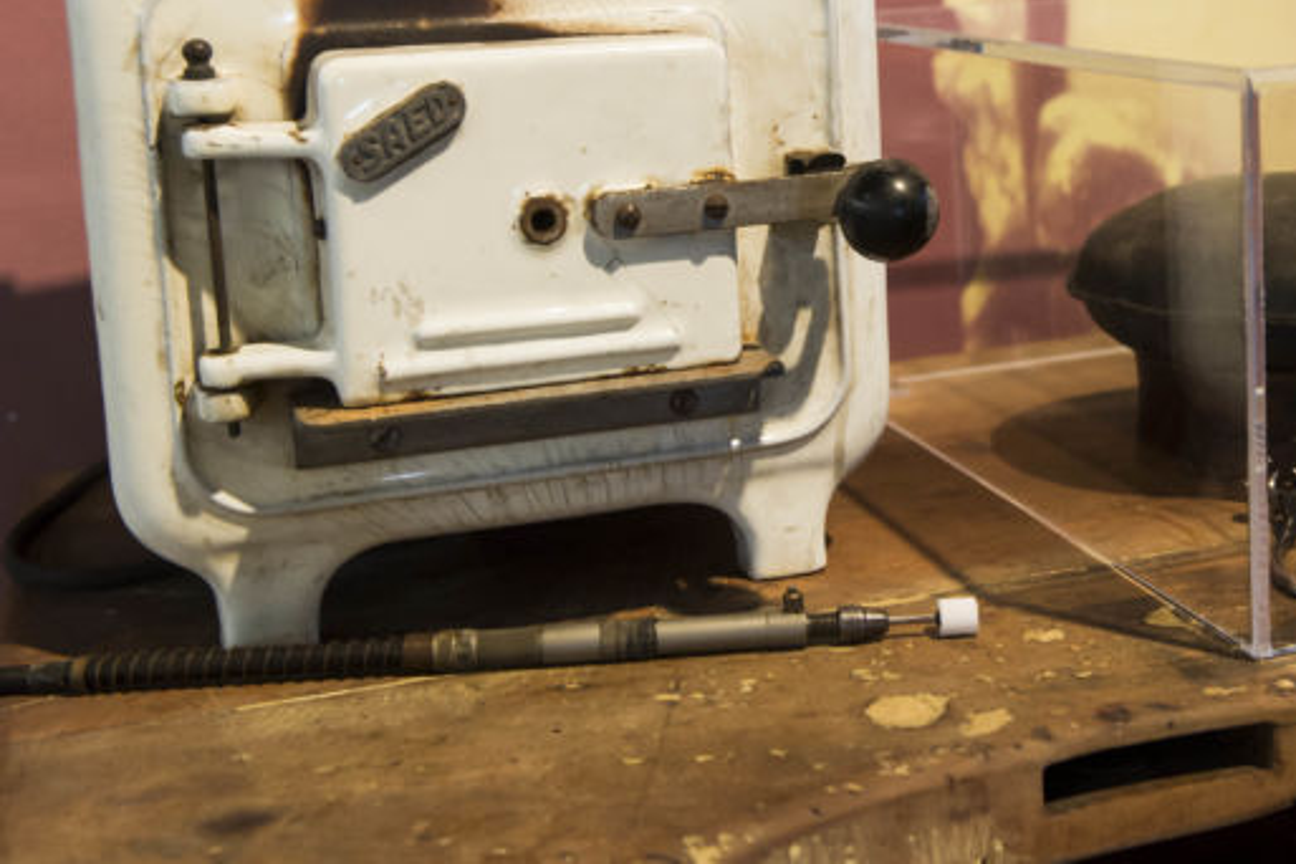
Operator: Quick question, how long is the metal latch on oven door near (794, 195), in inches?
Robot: I'd guess 5.1 inches.
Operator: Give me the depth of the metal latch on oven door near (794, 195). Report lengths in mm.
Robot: Roughly 1086 millimeters from the viewpoint.
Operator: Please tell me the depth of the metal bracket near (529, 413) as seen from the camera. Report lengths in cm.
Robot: Maybe 106.7 centimeters.
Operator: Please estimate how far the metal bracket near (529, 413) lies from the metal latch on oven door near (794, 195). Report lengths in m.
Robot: That's roughly 0.129 meters.
